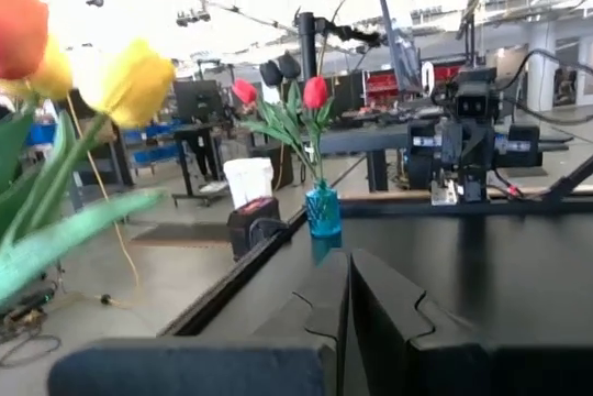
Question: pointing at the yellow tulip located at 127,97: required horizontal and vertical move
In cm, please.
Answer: 10.9 left and 4.3 up

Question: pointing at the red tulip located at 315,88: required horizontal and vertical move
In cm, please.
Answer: 1.4 left and 3.3 up

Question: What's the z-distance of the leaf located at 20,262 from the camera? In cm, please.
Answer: 16.1

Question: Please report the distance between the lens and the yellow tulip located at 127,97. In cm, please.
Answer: 18.3

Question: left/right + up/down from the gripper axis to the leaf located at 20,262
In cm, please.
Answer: 14.6 left and 2.6 down

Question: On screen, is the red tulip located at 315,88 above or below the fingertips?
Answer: above

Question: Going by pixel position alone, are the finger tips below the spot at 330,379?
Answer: no

